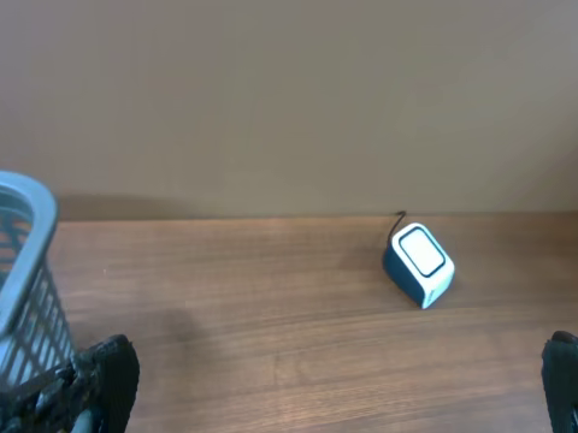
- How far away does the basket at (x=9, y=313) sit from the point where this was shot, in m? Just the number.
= 0.268
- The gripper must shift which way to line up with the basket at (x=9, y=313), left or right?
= left
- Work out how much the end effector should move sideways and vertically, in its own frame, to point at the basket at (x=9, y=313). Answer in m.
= left: 0.229 / down: 0.106
